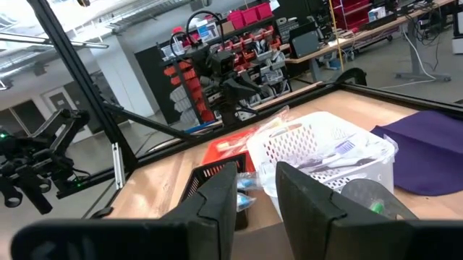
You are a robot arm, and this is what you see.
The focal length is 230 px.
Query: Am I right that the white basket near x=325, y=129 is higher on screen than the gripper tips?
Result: yes
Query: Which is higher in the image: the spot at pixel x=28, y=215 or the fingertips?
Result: the fingertips
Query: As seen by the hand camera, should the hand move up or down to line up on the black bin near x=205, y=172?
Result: down
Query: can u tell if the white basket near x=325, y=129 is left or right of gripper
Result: right
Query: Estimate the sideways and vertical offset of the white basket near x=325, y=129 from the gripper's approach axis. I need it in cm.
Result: right by 15.1 cm; down by 8.5 cm
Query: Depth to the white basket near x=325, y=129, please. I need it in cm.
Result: 40.5 cm
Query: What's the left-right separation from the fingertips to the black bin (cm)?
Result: left by 6.6 cm
